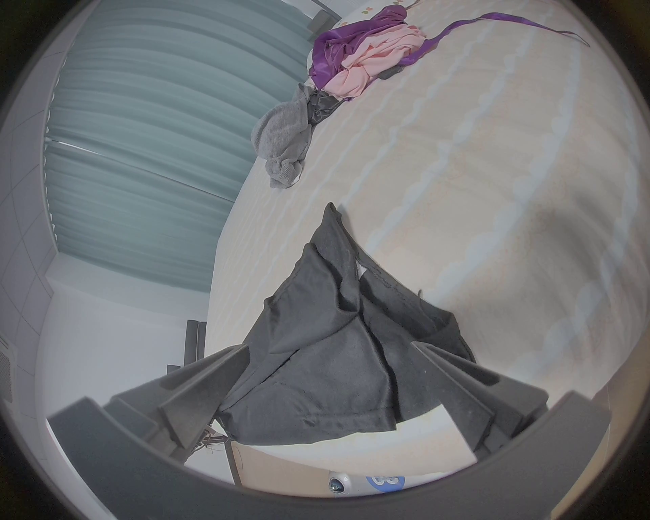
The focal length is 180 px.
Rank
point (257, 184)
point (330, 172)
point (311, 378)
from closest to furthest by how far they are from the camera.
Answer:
point (311, 378) → point (330, 172) → point (257, 184)

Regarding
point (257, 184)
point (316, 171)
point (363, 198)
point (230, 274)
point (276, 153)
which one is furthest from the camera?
point (257, 184)

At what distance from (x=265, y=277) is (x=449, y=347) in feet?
1.075

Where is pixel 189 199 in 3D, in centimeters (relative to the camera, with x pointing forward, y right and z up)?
(136.1, -128.9, 58.0)

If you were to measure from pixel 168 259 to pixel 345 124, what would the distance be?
241.5cm

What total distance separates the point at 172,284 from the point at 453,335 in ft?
9.695

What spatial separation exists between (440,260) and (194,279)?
2734 mm

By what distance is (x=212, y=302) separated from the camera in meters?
0.897

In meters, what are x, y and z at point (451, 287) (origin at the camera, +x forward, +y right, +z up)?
(0.105, 0.087, -0.019)

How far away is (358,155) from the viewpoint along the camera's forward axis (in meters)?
0.218

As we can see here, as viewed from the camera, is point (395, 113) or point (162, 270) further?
point (162, 270)

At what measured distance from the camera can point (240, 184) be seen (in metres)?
1.455

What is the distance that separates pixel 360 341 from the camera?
13.7cm

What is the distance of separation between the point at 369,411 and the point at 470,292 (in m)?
0.117

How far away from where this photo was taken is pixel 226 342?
490mm

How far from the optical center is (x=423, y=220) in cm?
13.2

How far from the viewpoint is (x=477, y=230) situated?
0.098m

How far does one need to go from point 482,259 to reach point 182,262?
2.551 metres

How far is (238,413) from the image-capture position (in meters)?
0.292

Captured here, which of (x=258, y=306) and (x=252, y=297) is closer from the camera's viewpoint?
(x=258, y=306)

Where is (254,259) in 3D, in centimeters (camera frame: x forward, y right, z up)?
(43.2, -18.0, 0.1)

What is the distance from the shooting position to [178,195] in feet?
4.225
